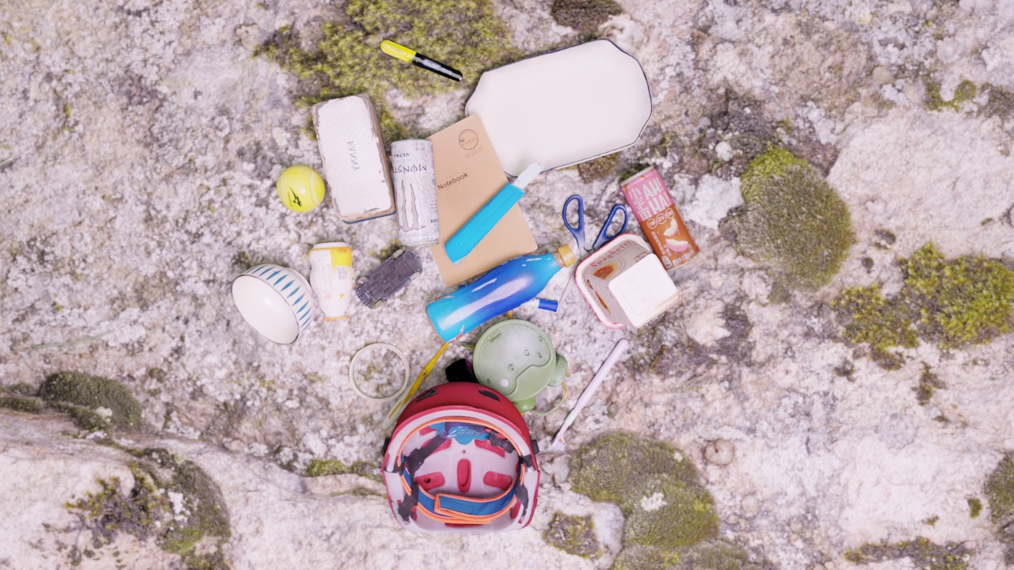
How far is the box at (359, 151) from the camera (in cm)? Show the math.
Opposite edges: (341, 97), (369, 219)
Actual size ≈ 17.6 cm
Size in the image = √((369 - 341)² + (219 - 97)²) = 125 px
Focal length ≈ 730 px
Distance = focal length · actual size / size in the image = 730 · 17.6 / 125 = 102.8 cm
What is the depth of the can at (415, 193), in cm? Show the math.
Opposite edges: (410, 139), (419, 246)
Actual size ≈ 14.9 cm
Size in the image = √((419 - 410)² + (246 - 139)²) = 107 px
Distance = focal length · actual size / size in the image = 730 · 14.9 / 107 = 101.7 cm
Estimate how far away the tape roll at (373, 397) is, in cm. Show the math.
Opposite edges: (348, 372), (410, 372)
Actual size ≈ 9.0 cm
Size in the image = 410 - 348 = 62 px
Distance = focal length · actual size / size in the image = 730 · 9.0 / 62 = 106.0 cm
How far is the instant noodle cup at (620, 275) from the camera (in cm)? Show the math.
Opposite edges: (601, 246), (651, 320)
Actual size ≈ 12.3 cm
Size in the image = √((651 - 601)² + (320 - 246)²) = 89 px
Distance = focal length · actual size / size in the image = 730 · 12.3 / 89 = 100.9 cm
